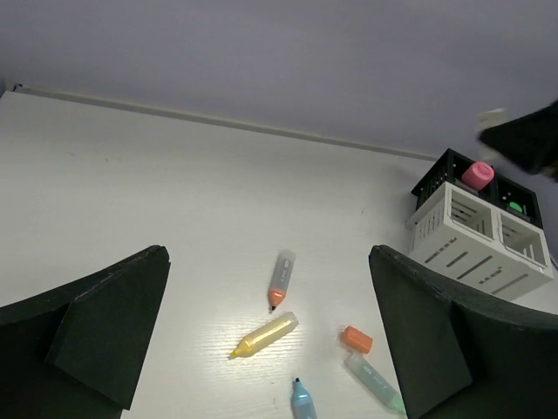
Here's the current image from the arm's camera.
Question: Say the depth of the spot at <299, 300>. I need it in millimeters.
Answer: 501 mm.

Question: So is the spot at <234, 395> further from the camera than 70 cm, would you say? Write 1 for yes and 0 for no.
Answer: 0

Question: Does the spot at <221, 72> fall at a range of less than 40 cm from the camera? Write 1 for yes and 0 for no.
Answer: 0

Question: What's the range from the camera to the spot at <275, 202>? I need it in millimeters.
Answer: 604 mm.

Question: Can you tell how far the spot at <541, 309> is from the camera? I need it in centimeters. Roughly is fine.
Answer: 65 cm.

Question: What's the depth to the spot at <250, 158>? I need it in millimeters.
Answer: 656 mm.

